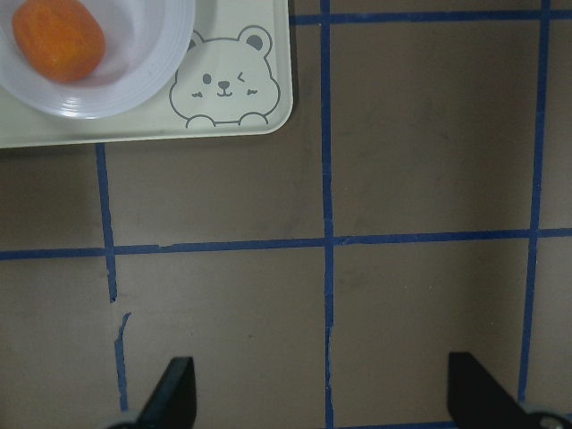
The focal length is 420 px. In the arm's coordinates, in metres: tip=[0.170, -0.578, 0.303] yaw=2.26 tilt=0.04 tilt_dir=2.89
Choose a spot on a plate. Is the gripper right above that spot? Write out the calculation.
Plate: at (152, 86)
Going straight down, the gripper lands at: (289, 243)
Offset right in the image ≈ -0.137 m
Offset up in the image ≈ 0.170 m
Image right, in the arm's axes = (cos(yaw), sin(yaw)) = (cos(2.26), sin(2.26)) = (-0.636, 0.772)
Image up, in the arm's axes = (-sin(yaw), cos(yaw)) = (-0.772, -0.636)
Move = offset right × image right + offset up × image up = -0.137 × (-0.636, 0.772) + 0.170 × (-0.772, -0.636) = (-0.044, -0.214) m
Target = tip + move = (0.170, -0.578) + (-0.044, -0.214) = (0.126, -0.792) m
Distance to move = √((-0.044)² + (-0.214)²) = 0.218 m
Lined up (within 0.02 m)? 0.218 ≥ 0.02, so no
